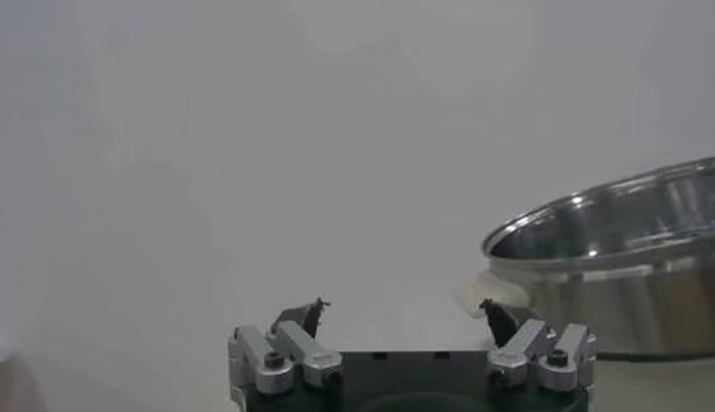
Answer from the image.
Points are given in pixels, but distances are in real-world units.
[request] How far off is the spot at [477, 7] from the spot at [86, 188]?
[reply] 66.3 centimetres
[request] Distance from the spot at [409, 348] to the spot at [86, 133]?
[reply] 60.2 centimetres
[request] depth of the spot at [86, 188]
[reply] 67.0 centimetres
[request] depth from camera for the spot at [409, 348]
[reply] 70.4 centimetres
